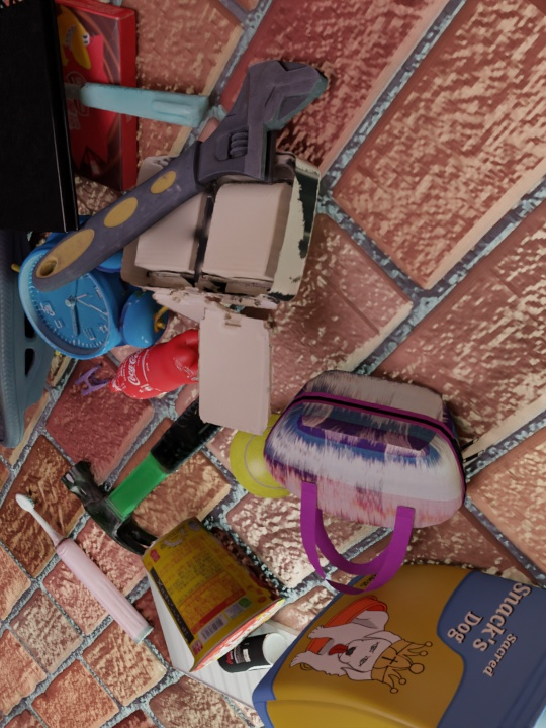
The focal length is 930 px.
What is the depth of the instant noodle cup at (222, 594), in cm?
85.6
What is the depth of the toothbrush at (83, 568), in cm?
107.2
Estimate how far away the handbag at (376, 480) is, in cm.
65.6
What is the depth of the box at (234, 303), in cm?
65.3
